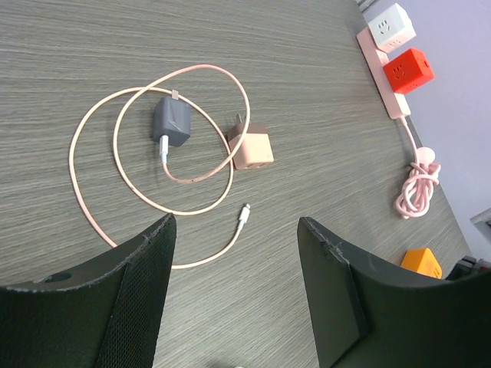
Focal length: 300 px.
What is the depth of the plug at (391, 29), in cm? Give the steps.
Physical size ≈ 7.1 cm
Edges: (381, 14), (401, 44)
Apparent size = sqrt((401 - 381)^2 + (44 - 14)^2) = 36 px
Depth = focal length * physical size / apparent size = 300 * 7.1 / 36 = 59.2 cm
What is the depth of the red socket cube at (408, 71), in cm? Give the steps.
Physical size ≈ 6.9 cm
Edges: (399, 56), (417, 87)
Apparent size = sqrt((417 - 399)^2 + (87 - 56)^2) = 36 px
Depth = focal length * physical size / apparent size = 300 * 6.9 / 36 = 57.5 cm
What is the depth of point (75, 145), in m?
0.237
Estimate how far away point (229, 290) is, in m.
0.275
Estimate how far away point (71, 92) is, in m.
0.249
